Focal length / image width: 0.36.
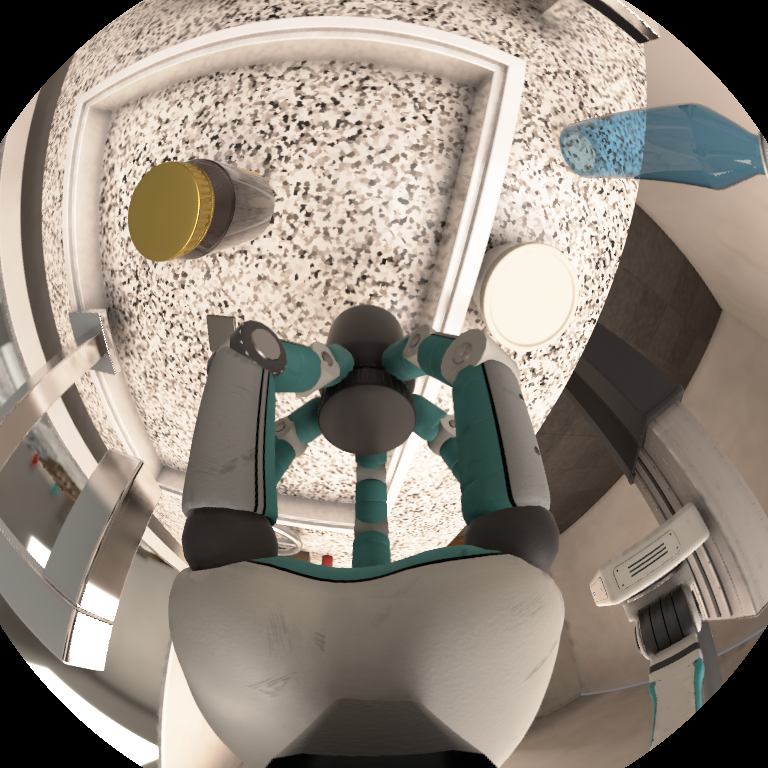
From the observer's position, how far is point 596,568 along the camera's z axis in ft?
7.005

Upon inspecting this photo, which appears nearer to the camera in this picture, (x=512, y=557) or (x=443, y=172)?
(x=512, y=557)

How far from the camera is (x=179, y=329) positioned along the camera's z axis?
0.242 metres

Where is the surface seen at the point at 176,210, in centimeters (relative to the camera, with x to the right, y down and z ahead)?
(-11.0, -9.2, 9.4)

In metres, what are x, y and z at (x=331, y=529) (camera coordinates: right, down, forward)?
(-0.085, 0.235, 0.393)

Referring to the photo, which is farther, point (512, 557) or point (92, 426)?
point (92, 426)

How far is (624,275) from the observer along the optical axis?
3.353 ft

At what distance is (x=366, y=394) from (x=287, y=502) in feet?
1.239

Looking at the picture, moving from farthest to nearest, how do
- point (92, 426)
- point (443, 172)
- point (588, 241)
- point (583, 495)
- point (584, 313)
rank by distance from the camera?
point (583, 495)
point (92, 426)
point (584, 313)
point (588, 241)
point (443, 172)

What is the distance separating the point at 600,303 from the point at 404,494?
39.4cm

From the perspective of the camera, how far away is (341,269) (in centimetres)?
22.4

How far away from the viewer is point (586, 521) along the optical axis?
2.601 metres

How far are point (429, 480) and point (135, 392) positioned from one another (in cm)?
47.2

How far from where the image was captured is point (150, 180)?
8.0 cm

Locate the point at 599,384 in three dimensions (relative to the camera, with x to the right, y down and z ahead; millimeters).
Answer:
(498, 1, 495)

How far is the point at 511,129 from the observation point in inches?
4.68

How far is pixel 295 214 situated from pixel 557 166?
9.81 inches

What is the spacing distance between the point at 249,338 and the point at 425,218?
201 millimetres

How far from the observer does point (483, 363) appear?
6.6 centimetres

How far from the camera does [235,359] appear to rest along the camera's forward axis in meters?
0.059

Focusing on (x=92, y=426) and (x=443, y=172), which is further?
(x=92, y=426)

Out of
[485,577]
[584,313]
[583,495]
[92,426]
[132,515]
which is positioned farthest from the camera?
[583,495]

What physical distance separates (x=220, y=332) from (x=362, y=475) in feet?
0.711
